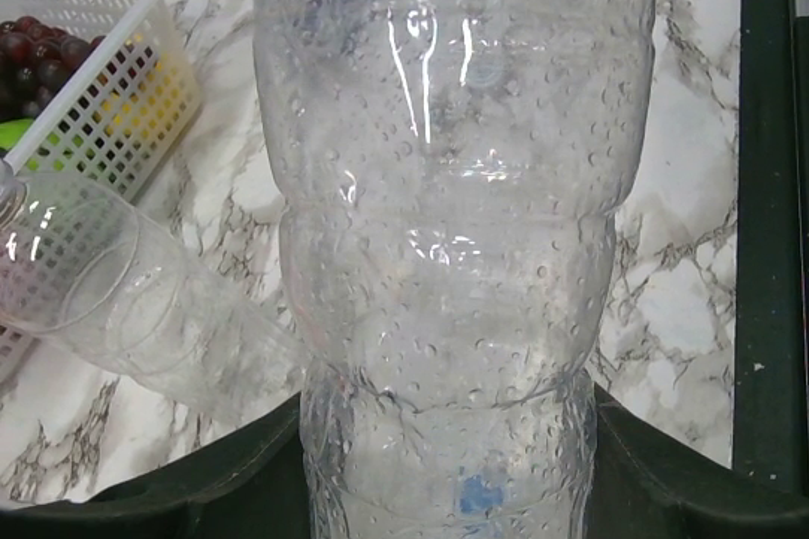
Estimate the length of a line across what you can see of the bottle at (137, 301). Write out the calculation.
Physical span ≈ 6.1 cm
Endpoints: (107, 369), (168, 234)
Apparent span = √((168 - 107)² + (369 - 234)²) = 148 px
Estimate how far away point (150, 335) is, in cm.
23.8
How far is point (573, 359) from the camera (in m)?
0.084
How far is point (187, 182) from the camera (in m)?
0.453
